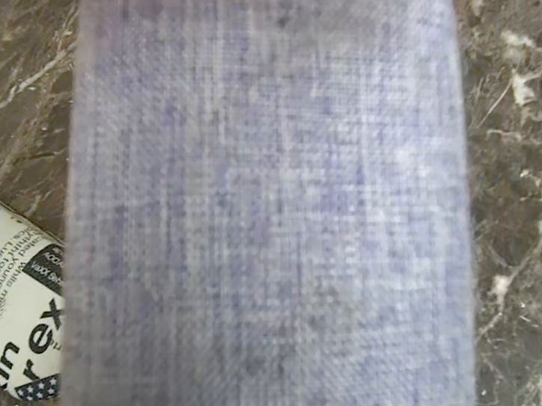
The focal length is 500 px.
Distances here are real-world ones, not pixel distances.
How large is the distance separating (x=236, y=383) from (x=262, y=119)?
0.033m

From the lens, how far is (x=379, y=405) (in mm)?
67

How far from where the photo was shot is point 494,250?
21.8cm

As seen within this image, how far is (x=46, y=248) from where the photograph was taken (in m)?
0.222

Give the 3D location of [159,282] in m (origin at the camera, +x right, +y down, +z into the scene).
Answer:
(-0.015, 0.010, 0.065)

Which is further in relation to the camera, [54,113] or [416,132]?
[54,113]

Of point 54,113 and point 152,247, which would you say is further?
point 54,113

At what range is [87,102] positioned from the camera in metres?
0.073

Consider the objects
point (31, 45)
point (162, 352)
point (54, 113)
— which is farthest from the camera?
point (31, 45)

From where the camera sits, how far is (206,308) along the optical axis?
6.5cm

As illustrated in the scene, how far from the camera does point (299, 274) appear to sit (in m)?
0.067

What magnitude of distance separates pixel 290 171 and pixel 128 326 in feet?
0.094

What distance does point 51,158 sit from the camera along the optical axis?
0.944 feet

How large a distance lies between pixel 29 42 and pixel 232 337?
330mm

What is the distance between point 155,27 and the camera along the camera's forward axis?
0.071 meters

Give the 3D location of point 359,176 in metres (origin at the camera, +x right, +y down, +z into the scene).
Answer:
(0.012, -0.003, 0.071)

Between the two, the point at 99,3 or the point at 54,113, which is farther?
the point at 54,113

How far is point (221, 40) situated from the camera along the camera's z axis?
70mm

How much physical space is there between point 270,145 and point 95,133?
0.081 feet

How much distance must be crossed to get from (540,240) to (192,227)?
195mm

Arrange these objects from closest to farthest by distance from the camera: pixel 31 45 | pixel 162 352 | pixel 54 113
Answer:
pixel 162 352, pixel 54 113, pixel 31 45

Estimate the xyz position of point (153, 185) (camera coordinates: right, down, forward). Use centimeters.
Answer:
(-1.6, -0.2, 6.7)
